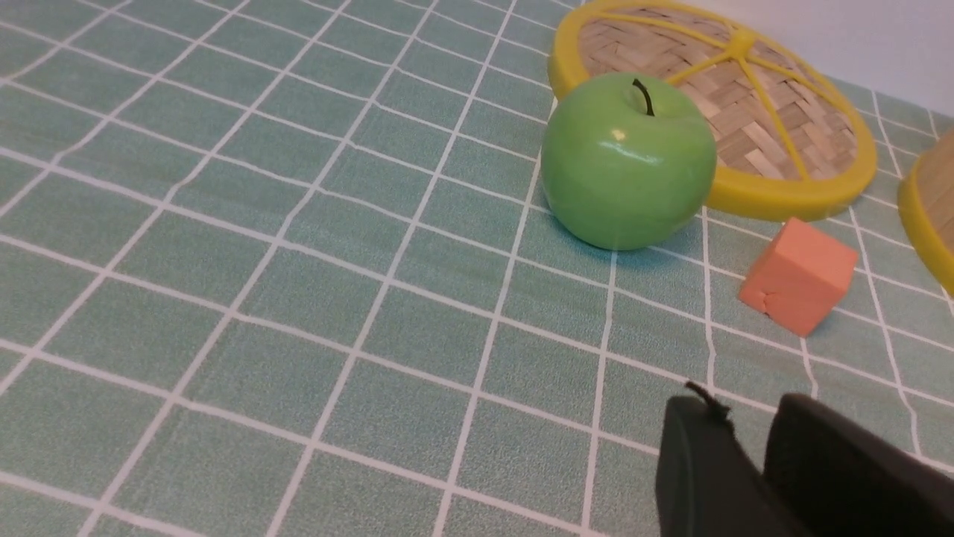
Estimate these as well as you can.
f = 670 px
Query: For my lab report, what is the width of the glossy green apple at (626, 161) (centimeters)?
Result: 7.8
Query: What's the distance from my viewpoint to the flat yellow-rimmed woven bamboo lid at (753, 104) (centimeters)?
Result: 40.4
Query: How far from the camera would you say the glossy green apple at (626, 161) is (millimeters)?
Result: 284
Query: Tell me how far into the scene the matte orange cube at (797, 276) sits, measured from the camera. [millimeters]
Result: 306
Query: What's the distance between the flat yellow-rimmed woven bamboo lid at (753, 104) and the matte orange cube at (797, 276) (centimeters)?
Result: 14.3
